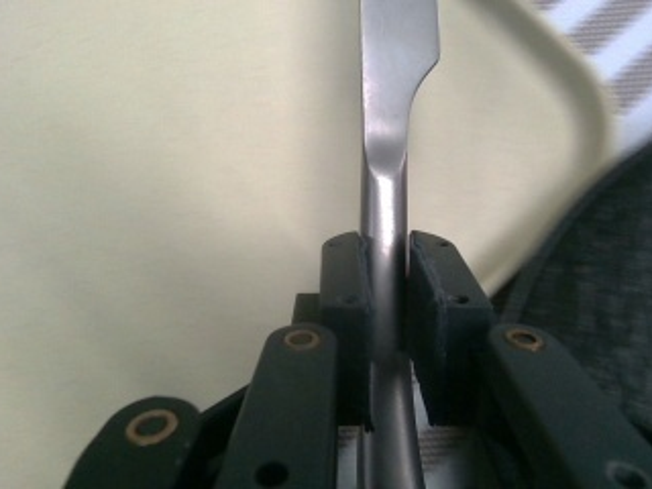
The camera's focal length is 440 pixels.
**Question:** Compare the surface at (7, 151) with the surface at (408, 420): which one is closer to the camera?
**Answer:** The surface at (408, 420).

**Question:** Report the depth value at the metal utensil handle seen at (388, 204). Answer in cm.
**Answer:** 10 centimeters.

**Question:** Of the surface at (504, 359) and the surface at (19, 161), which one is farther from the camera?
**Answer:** The surface at (19, 161).

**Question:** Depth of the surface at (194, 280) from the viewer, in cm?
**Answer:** 15 centimeters.

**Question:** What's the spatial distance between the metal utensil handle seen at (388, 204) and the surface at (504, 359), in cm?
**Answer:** 5 centimeters.

